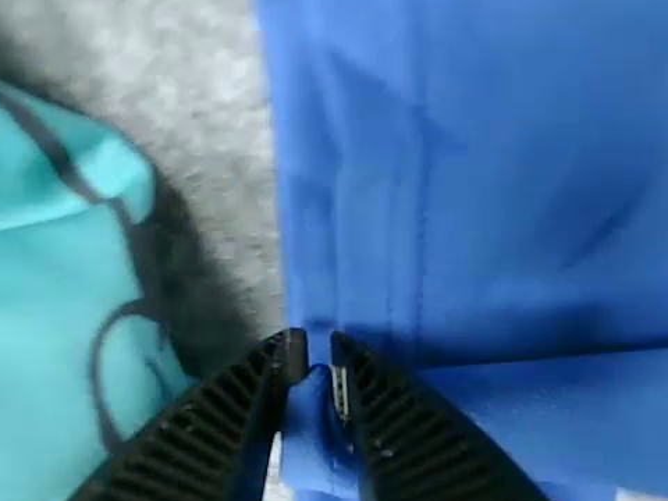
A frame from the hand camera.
Depth estimate for point (x=412, y=426), please. 10.0 cm
What's the straight distance from point (x=155, y=156) over to point (x=419, y=144)? 5.0 cm
Point (x=199, y=162) — depth? 12.2 cm
Point (x=544, y=203) — depth? 11.7 cm
How far are point (x=544, y=203) and point (x=294, y=304) from each other? 5.2 cm
So how far away from us is point (x=155, y=156) in this picture? 12.2 cm
What depth would a depth sensor at the camera report for point (x=419, y=144)? 11.2 cm
How far from the camera would you say point (x=529, y=297) is? 12.5 cm
